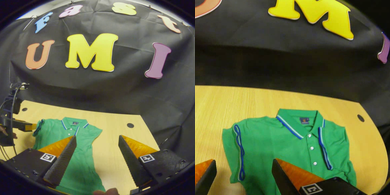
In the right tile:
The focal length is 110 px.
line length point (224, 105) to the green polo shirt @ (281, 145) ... 20 cm
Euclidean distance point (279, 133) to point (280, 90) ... 24 cm
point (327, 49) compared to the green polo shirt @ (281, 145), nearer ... The green polo shirt @ (281, 145)
